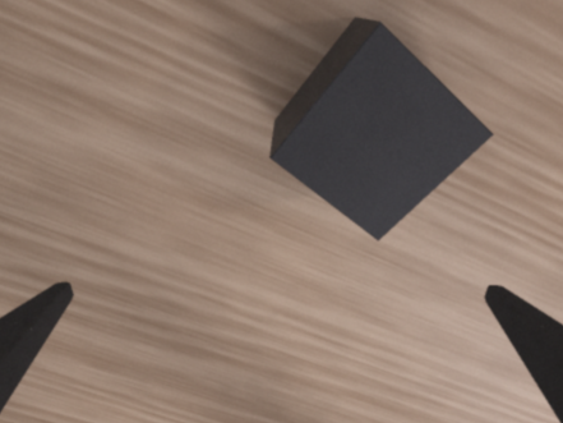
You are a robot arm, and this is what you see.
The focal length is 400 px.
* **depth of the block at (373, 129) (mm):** 147
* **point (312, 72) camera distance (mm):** 194
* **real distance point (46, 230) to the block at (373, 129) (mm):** 199
